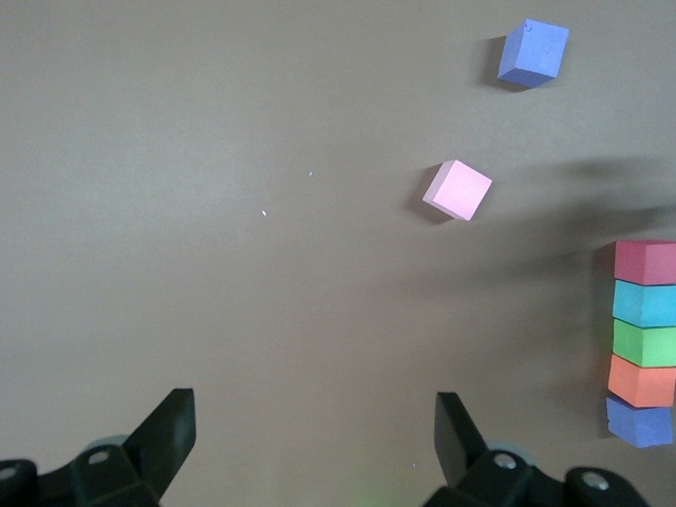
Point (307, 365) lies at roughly 64 centimeters from the camera.
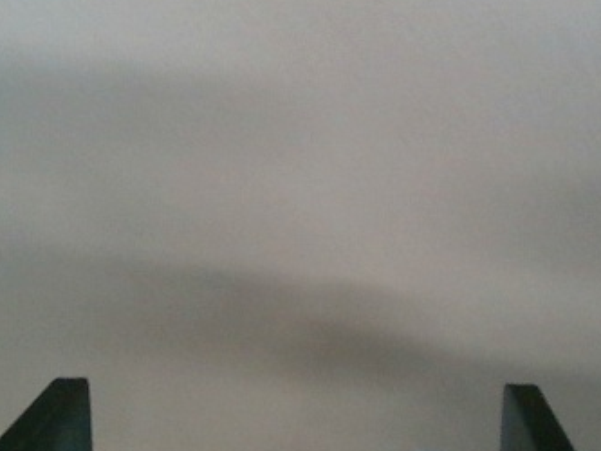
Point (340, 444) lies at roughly 26 centimeters from the camera.
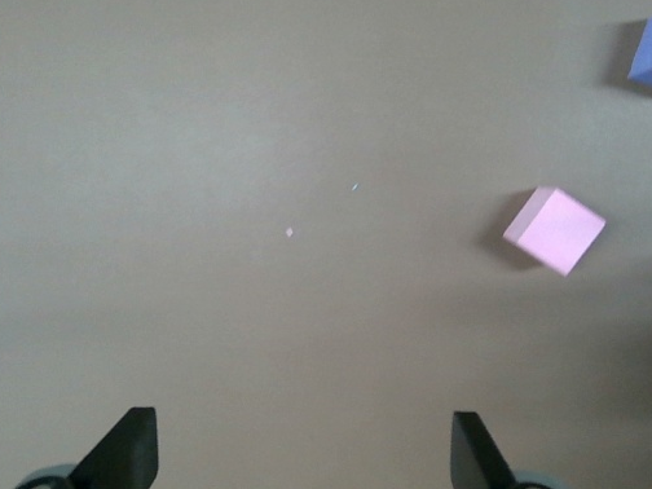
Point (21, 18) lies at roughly 57 centimeters from the camera.
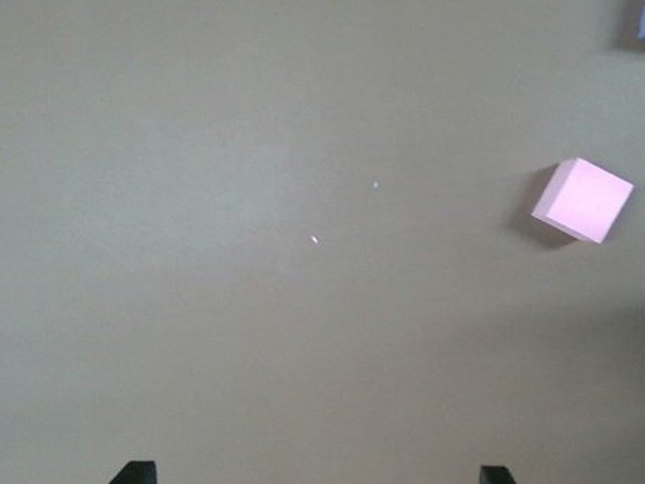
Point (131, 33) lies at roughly 62 centimeters from the camera.
